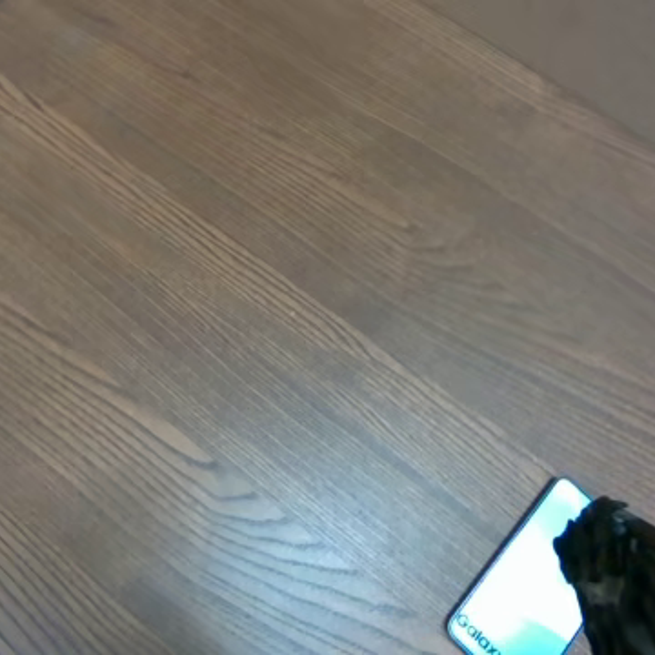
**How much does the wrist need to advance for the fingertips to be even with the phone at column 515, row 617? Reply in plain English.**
The remaining forward travel before the fingers are even with the phone at column 515, row 617 is 22.7 cm.

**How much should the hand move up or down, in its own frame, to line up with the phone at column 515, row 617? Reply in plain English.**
The TCP, moving up or down in gripper coordinates to center on the phone at column 515, row 617, needs to go 31.3 cm down.

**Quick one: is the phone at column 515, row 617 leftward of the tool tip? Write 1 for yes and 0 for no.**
0

